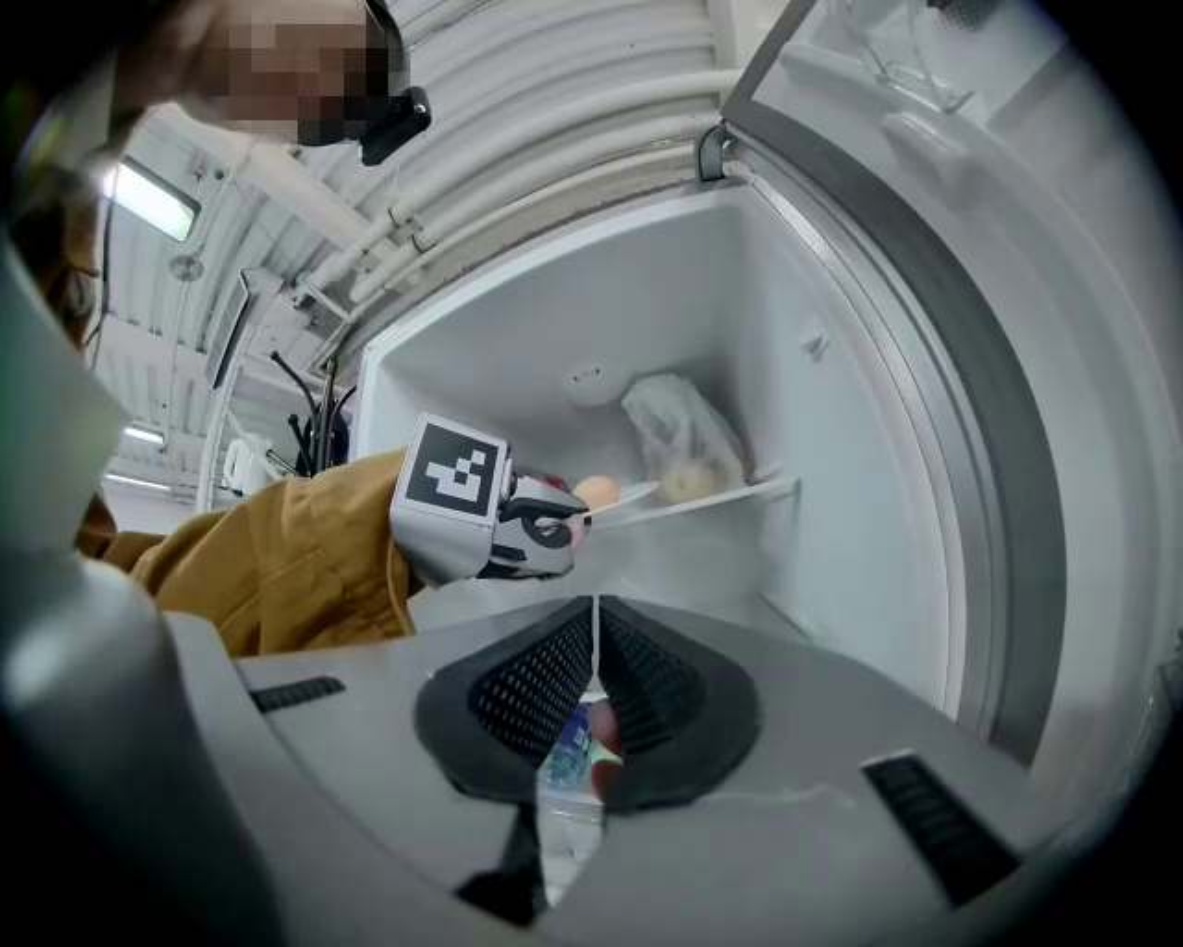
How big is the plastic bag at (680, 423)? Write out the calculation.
Real size ~ 18.0 cm
Edge pixels: (664, 376), (706, 494)
Apparent size = sqrt((706 - 664)**2 + (494 - 376)**2) = 125 px
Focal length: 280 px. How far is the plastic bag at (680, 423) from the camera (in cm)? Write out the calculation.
Depth = focal length * real size / apparent size = 280 * 18.0 / 125 = 40.3 cm
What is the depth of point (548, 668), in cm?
7.7
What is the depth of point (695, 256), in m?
0.221
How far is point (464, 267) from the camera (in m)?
1.125
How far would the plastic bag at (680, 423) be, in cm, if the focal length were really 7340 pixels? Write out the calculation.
Depth = focal length * real size / apparent size = 7340 * 18.0 / 125 = 1057.0 cm
